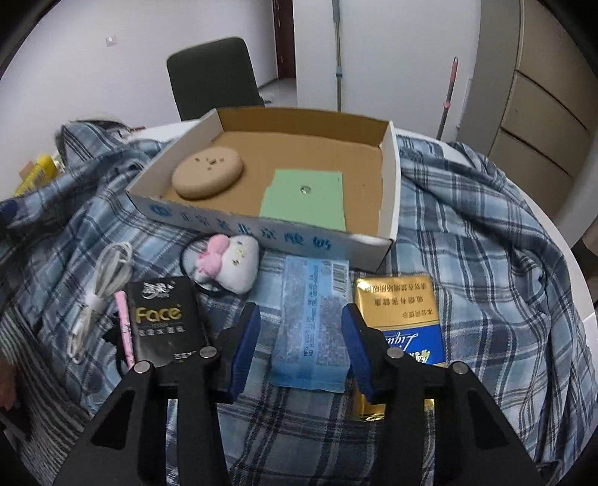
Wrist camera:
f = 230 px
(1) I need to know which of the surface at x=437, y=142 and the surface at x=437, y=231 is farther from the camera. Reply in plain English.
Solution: The surface at x=437, y=142 is further.
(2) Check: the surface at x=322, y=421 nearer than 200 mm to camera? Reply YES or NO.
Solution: YES
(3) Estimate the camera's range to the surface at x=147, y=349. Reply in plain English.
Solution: Depth: 101 mm.
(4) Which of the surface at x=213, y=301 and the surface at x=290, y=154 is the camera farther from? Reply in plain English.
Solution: The surface at x=290, y=154, by depth.
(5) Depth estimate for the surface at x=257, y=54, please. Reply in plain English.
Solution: That's 2411 mm.
